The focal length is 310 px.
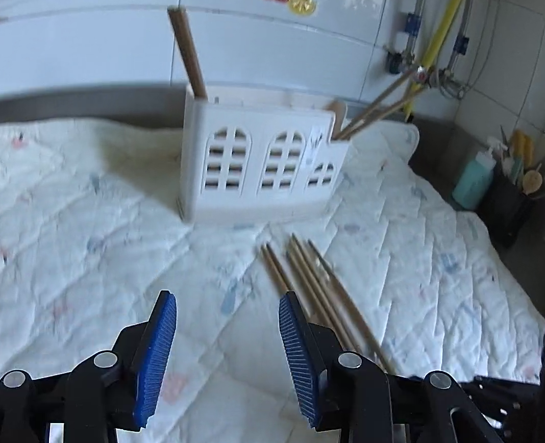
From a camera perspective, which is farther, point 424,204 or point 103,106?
point 424,204

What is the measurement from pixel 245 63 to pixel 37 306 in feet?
1.322

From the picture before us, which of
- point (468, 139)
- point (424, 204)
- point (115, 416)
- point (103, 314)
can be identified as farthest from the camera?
point (468, 139)

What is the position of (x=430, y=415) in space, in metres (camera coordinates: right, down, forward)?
(0.040, 0.046, 0.059)

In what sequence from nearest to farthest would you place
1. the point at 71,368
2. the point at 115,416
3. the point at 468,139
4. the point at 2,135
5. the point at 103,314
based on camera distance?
1. the point at 115,416
2. the point at 71,368
3. the point at 103,314
4. the point at 2,135
5. the point at 468,139

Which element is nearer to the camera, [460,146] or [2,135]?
[2,135]

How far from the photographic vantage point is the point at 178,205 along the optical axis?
1.177ft

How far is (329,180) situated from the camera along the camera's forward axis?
0.386m

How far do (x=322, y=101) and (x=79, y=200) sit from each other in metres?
0.323

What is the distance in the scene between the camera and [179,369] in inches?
8.30

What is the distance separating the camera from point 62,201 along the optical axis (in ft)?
1.026

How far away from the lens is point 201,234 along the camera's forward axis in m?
0.332

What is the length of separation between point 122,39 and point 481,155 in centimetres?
66.7

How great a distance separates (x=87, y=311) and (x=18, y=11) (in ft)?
1.240

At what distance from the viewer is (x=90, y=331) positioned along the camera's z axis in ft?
0.690

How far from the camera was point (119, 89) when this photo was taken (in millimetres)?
347

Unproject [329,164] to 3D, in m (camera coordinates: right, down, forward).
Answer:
(0.069, -0.068, 0.367)

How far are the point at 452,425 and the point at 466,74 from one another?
784 mm

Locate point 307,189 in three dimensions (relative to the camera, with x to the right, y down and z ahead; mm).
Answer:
(42, -38, 373)

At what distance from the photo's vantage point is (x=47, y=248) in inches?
10.10

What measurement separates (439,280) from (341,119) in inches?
9.47

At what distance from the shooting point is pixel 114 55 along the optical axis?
13.04 inches

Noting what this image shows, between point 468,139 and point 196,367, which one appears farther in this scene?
point 468,139
